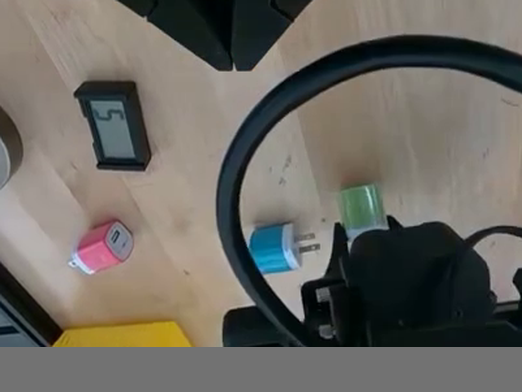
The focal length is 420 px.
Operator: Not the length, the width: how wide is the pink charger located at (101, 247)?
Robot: 3.4 cm
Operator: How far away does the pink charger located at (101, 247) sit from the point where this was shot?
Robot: 32.1 cm
